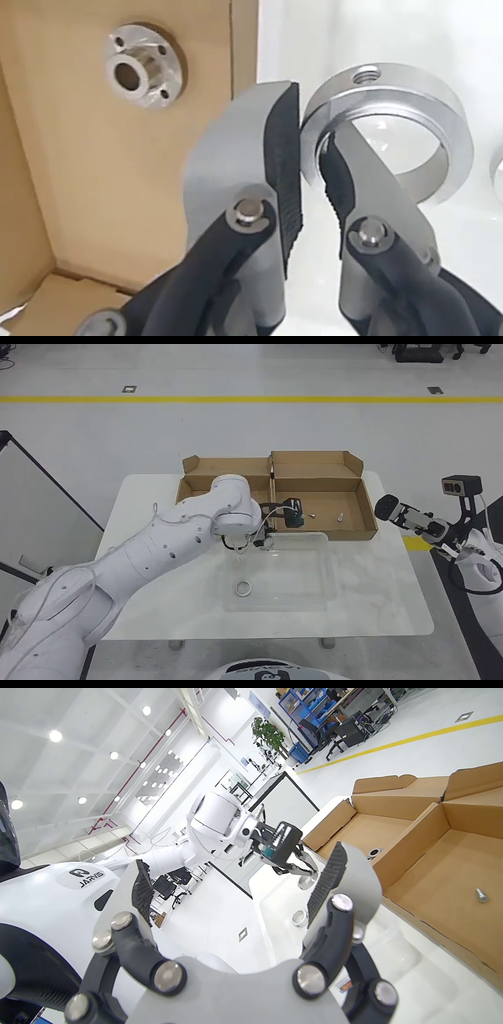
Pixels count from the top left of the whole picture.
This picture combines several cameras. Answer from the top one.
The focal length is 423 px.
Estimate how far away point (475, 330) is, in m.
0.072
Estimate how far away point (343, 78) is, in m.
0.131
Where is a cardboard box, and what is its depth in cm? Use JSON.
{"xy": [16, 114], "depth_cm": 32.3}
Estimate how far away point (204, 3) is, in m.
0.242
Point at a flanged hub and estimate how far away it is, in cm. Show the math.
Location: (144, 68)
Edge pixels: (105, 65), (185, 65)
Apparent size = 185 - 105 = 80 px
True size ~ 4.8 cm
Depth = focal length * true size / apparent size = 423 * 4.8 / 80 = 25.4 cm
